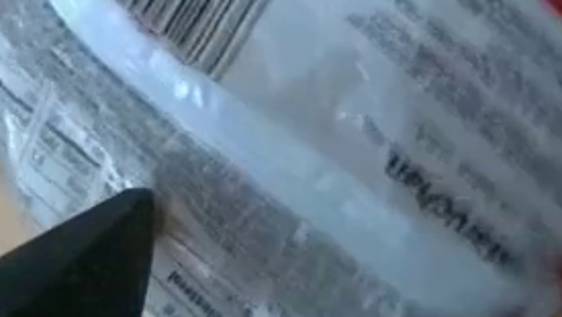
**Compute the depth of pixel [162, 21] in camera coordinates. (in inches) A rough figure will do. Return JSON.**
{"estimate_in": 4}

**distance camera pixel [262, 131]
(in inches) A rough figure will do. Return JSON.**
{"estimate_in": 4}

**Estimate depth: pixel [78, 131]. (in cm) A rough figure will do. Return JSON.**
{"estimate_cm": 11}

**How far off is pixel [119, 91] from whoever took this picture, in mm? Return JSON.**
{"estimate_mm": 108}

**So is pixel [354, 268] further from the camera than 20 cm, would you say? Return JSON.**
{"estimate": false}

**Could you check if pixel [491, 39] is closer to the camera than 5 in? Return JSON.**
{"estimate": true}

